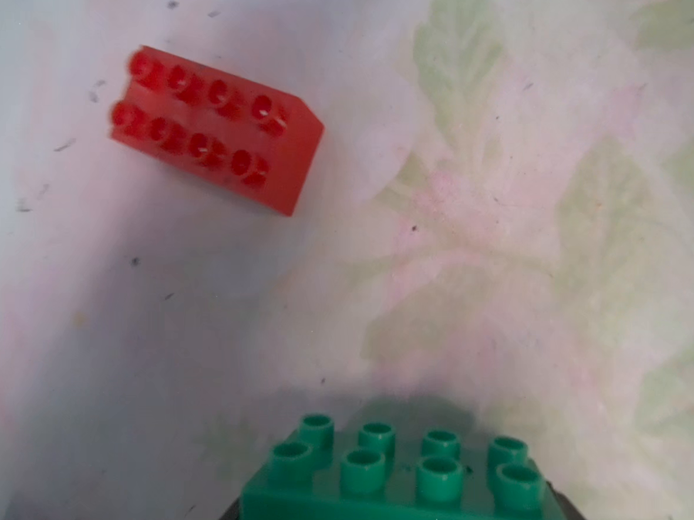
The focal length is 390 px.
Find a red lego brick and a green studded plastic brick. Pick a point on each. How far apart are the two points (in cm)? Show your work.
Red lego brick: at (235, 131), depth ≈ 12.0 cm
Green studded plastic brick: at (380, 516), depth ≈ 7.4 cm
Gap in the image plane ≈ 9.5 cm
Depth gap = 12.0 − 7.4 = 4.6 cm
Distance = √(gap in the image plane² + depth gap²) = √(9.5² + 4.6²) = 10.6 cm
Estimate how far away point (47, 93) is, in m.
0.161
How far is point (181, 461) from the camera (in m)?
0.137
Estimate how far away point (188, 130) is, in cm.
12.3
